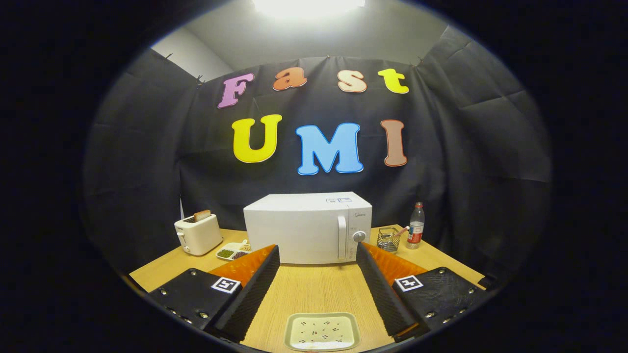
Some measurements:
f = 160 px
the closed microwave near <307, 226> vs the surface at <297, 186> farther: the surface at <297, 186>
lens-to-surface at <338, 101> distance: 798 millimeters
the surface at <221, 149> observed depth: 810 millimeters
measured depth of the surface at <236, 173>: 819 millimeters
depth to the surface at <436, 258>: 397 millimeters
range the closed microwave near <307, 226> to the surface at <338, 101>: 776 millimeters
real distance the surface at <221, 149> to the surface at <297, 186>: 529 millimeters
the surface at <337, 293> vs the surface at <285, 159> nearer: the surface at <337, 293>
